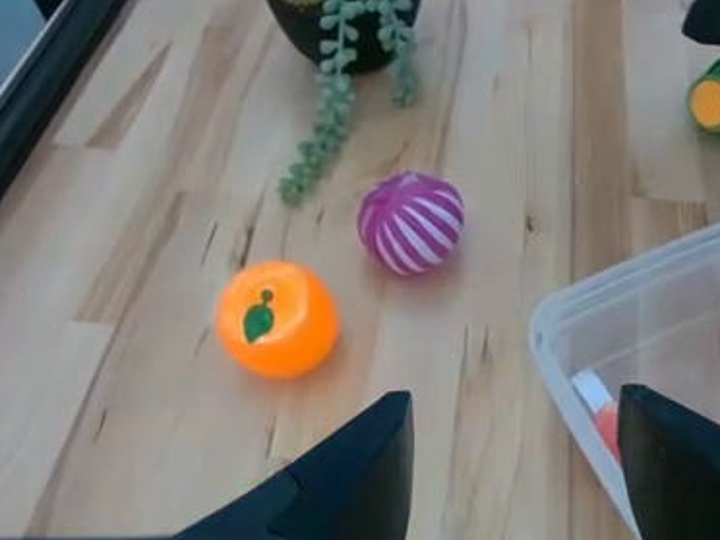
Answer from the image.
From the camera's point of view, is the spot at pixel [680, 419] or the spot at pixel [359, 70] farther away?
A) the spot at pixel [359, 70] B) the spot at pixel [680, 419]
A
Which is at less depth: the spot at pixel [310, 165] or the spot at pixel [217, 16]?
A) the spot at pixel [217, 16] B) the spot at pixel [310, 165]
B
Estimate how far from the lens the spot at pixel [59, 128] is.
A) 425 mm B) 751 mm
A
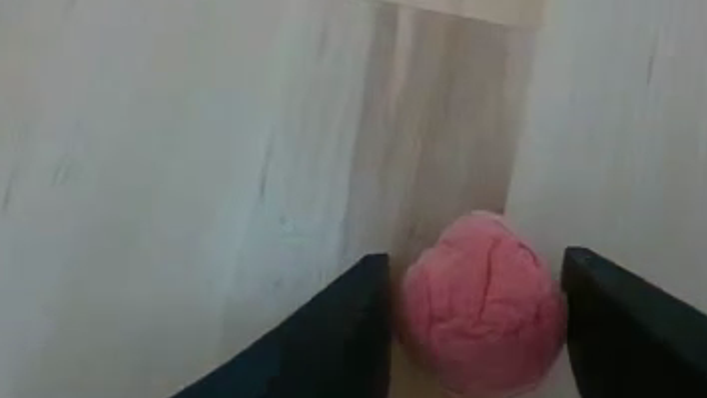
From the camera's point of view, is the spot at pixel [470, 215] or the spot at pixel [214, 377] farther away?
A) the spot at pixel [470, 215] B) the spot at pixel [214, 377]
A
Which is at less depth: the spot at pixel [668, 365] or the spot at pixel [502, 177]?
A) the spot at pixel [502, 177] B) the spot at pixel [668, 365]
B
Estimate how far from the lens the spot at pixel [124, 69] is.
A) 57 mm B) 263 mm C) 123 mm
C
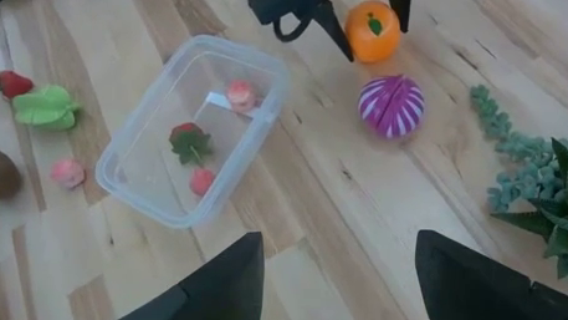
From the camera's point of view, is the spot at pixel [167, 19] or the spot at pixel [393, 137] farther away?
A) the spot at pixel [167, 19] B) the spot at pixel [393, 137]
A
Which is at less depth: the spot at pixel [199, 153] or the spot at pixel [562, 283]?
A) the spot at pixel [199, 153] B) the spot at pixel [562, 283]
B
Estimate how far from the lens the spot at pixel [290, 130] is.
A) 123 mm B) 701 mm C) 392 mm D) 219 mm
C
